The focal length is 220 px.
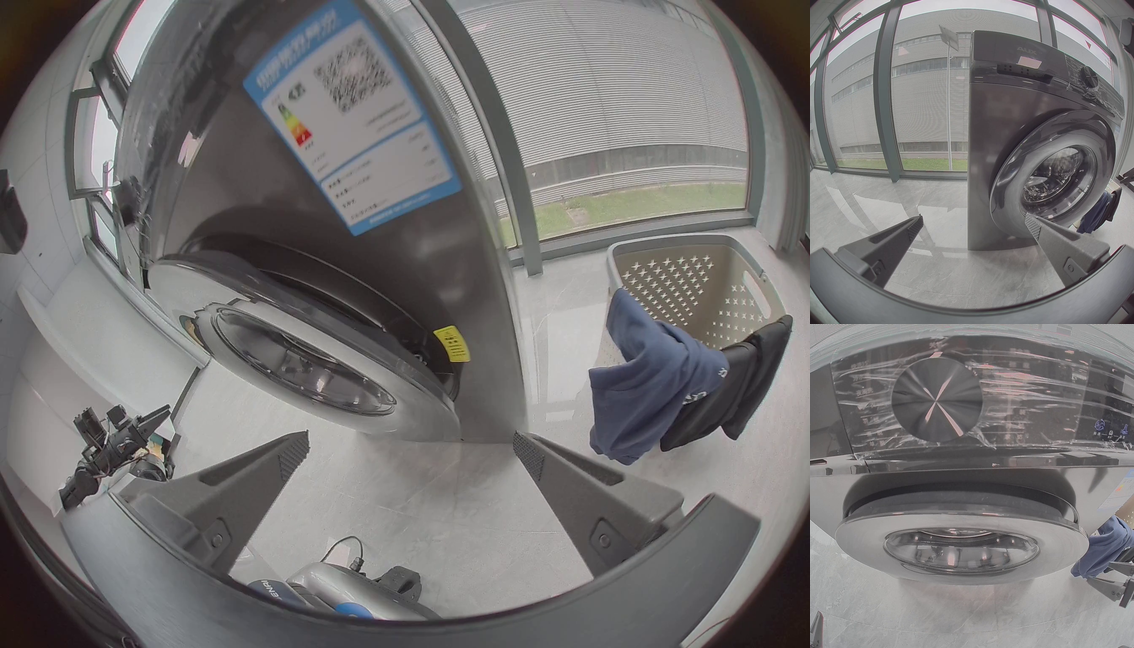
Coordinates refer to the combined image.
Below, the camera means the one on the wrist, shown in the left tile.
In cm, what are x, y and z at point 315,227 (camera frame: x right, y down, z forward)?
(-5.6, -5.9, 12.4)

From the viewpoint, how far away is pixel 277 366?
1.345ft

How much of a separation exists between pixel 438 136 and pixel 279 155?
8.2 cm

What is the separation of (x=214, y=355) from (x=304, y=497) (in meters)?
0.674

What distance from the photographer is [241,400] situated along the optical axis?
134.5 cm

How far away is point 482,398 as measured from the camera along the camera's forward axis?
278mm

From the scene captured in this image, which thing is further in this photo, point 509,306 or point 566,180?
point 566,180

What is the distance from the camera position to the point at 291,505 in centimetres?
64.6

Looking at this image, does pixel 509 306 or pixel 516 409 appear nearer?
pixel 509 306

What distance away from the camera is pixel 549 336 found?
2.066 ft

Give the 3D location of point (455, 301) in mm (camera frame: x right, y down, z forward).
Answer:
(35, -16, 152)

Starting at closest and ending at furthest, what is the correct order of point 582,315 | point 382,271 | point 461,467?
point 382,271 < point 461,467 < point 582,315

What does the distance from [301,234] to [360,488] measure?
760mm

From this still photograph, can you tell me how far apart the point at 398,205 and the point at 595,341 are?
2.386ft

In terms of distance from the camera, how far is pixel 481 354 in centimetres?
19.7

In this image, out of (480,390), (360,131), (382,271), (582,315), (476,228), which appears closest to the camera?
(360,131)

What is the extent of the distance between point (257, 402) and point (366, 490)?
3.398 ft

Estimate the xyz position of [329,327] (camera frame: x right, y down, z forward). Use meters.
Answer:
(-0.046, 0.002, 0.131)

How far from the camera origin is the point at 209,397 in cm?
176.9

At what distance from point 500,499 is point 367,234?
618mm

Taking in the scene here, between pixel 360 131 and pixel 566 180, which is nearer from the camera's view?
pixel 360 131

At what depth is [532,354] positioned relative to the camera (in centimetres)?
62.7

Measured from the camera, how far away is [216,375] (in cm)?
203.5
